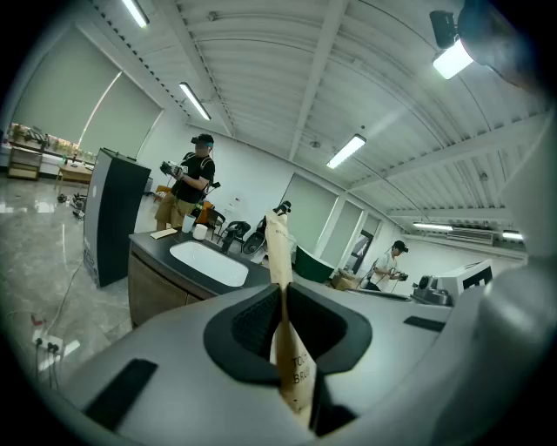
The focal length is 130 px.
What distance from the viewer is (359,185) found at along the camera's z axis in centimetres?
292.7

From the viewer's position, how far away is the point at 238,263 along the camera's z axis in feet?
2.622

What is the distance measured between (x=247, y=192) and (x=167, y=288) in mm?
3217

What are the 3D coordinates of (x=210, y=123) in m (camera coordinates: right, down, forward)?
(-2.086, -2.926, 3.126)

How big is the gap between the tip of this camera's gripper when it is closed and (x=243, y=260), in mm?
839

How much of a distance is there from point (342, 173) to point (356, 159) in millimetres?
1147

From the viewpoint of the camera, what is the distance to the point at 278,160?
11.478 ft

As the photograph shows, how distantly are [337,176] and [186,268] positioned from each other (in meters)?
3.791

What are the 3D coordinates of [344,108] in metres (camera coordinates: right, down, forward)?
(0.852, -1.496, 1.325)

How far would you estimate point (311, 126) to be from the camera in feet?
6.547

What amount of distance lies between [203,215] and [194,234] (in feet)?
8.417

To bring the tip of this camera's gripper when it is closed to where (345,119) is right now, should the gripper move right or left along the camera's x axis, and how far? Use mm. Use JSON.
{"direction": "right", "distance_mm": 942}

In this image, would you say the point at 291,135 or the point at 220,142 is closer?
the point at 291,135

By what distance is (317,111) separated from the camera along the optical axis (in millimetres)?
1585

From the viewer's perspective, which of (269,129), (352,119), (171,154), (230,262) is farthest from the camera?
(171,154)

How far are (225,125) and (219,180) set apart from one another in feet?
4.809

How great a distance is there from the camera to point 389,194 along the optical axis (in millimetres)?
2733

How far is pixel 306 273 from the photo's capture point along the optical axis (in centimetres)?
304.8

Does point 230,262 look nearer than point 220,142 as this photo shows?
Yes

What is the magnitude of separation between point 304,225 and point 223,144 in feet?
10.950

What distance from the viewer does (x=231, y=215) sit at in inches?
127.18

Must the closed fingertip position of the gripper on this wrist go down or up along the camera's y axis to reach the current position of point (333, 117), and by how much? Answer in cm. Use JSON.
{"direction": "up", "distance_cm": 158.4}

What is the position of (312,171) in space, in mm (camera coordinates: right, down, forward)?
(857, -1336, 3347)

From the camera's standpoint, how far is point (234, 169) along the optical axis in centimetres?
339.7

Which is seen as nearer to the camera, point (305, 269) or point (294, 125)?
point (294, 125)

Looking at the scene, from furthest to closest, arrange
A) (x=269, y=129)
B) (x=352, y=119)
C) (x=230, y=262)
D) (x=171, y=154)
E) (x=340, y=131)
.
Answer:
(x=171, y=154) > (x=269, y=129) > (x=340, y=131) > (x=352, y=119) > (x=230, y=262)

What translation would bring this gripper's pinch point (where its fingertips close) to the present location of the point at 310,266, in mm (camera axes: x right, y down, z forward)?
(719, 1054, 2909)
